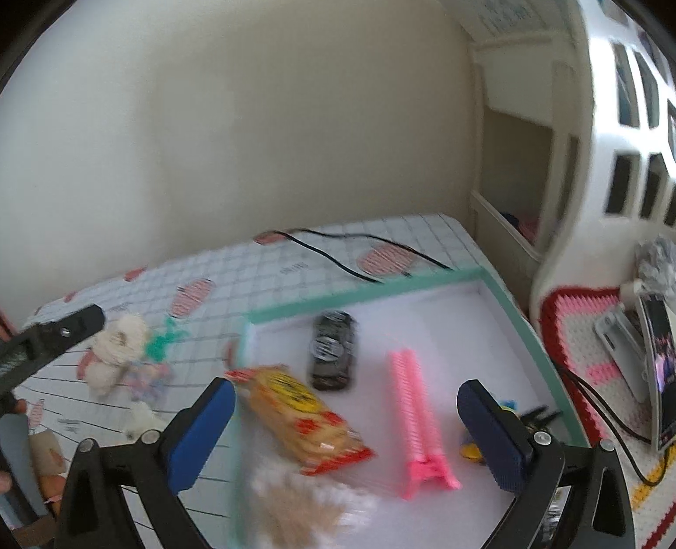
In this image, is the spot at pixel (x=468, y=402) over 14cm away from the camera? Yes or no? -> No
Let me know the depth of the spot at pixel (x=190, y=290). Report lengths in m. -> Roughly 0.329m
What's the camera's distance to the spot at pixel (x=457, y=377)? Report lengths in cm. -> Roughly 18.2cm
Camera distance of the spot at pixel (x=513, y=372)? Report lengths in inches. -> Roughly 6.8in
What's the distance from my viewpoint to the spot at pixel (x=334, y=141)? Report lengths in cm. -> Roughly 39.8cm
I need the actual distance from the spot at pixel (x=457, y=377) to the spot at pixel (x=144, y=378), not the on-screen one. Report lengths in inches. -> Roughly 10.7in
